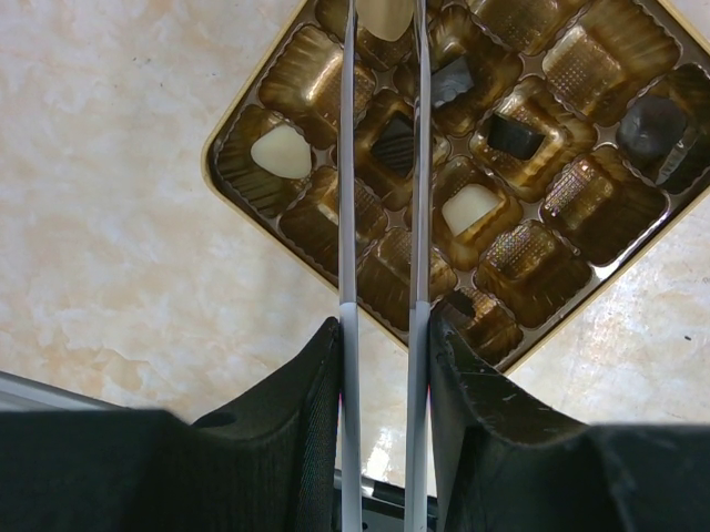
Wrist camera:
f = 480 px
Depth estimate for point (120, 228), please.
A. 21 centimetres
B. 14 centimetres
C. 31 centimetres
C.

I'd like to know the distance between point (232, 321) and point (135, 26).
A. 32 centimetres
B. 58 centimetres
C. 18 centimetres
C.

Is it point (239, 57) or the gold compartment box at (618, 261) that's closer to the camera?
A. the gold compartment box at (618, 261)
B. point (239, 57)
A.

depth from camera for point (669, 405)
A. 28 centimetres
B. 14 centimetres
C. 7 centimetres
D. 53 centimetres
A.

